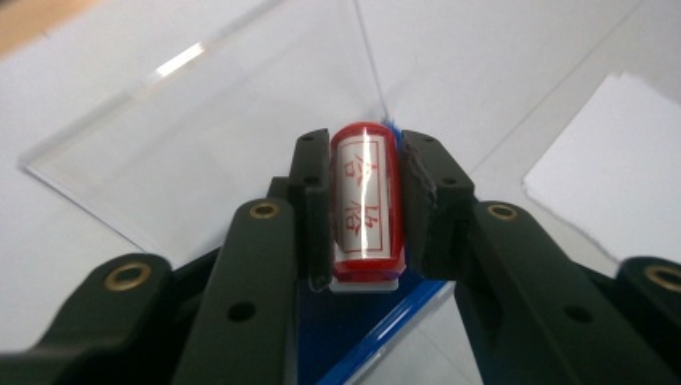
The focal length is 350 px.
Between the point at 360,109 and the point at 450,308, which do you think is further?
the point at 360,109

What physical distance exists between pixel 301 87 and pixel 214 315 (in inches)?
7.74

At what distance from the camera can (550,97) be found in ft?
0.695

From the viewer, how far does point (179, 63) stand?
24.4 centimetres

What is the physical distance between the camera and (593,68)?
0.715ft

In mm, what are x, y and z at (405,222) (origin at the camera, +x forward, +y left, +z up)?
(104, -20, -9)

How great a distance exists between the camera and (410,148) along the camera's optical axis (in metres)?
0.103

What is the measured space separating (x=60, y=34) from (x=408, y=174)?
30.5 cm

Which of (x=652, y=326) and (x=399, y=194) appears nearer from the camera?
(x=652, y=326)

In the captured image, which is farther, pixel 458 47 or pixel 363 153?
pixel 458 47

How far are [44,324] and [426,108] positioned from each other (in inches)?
9.54

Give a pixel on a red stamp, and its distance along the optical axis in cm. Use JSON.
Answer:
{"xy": [367, 199], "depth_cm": 10.2}

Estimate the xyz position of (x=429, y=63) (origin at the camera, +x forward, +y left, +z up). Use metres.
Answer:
(0.229, -0.060, 0.085)

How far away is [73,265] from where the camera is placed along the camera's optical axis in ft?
0.625

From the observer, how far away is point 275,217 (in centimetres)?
7.7

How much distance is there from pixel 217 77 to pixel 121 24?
10.1 cm

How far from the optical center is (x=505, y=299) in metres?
0.062

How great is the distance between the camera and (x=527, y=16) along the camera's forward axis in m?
0.239
